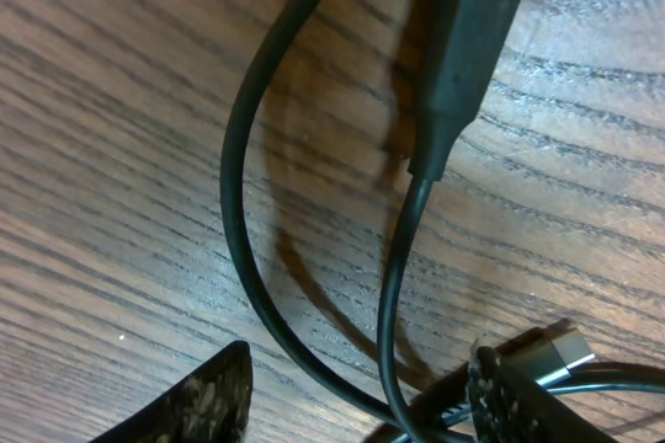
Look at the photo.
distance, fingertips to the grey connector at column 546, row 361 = 5.1 centimetres
